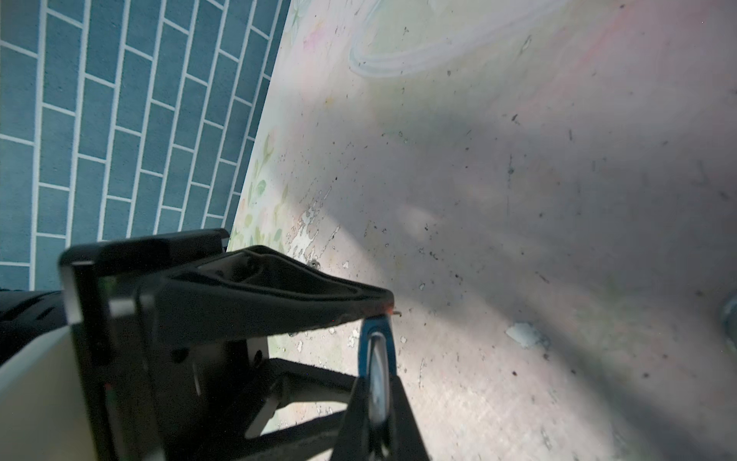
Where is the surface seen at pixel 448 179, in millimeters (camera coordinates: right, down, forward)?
(45, -36, 161)

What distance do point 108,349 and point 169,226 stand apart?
617 millimetres

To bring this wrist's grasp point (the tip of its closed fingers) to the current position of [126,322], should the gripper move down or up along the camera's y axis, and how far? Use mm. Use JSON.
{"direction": "up", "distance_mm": 28}

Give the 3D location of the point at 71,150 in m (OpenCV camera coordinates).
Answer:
(-0.521, -0.146, 0.446)

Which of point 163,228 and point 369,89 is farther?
point 163,228

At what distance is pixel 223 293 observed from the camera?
83 mm

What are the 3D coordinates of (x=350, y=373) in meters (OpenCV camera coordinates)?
(-0.020, 0.098, 0.207)

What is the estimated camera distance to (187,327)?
8.0 centimetres

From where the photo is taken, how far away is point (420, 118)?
7.30 inches

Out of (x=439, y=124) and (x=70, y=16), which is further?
(x=70, y=16)

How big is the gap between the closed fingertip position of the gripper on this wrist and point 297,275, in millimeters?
58

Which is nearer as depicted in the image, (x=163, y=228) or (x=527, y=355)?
(x=527, y=355)

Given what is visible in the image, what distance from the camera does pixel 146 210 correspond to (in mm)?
538

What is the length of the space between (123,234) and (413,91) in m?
0.653

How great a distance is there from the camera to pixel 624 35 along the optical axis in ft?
0.347

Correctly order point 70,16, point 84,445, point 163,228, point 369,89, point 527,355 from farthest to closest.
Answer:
1. point 163,228
2. point 70,16
3. point 369,89
4. point 527,355
5. point 84,445

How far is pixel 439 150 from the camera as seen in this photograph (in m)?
0.169

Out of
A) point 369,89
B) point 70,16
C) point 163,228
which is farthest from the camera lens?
point 163,228

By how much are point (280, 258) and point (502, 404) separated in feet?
0.405

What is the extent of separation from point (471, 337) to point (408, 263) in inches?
2.31

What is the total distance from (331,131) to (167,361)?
24.8cm

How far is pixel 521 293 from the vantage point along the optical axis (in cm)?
12.2

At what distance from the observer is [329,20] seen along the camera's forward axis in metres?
0.326

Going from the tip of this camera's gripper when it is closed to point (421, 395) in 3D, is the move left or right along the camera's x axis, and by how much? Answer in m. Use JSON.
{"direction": "right", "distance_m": 0.029}

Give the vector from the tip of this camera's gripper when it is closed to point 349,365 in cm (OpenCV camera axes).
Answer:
(-2.0, 4.4, 11.5)

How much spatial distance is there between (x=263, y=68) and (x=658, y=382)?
67.6 centimetres

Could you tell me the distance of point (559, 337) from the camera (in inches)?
4.27
